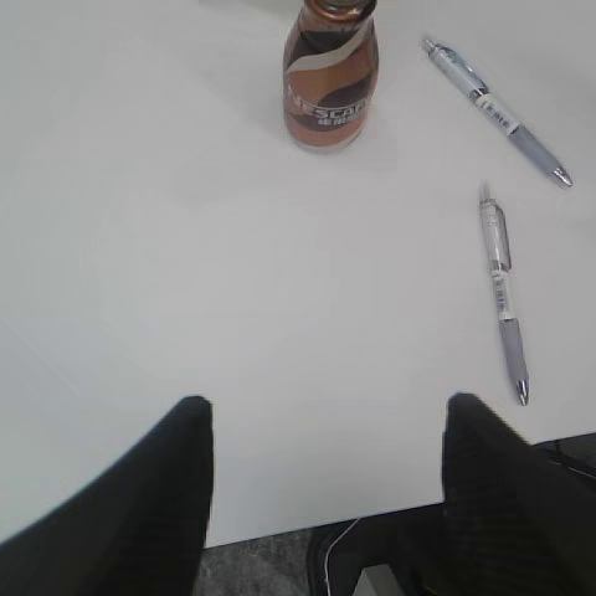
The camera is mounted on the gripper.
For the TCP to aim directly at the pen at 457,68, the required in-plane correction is 9.5 centimeters right and 5.5 centimeters up.
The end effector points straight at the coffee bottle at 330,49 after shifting 0.2 centimeters right and 7.0 centimeters up.
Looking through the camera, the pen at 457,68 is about 44.1 centimeters away.
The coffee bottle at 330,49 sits 31.9 centimeters from the camera.
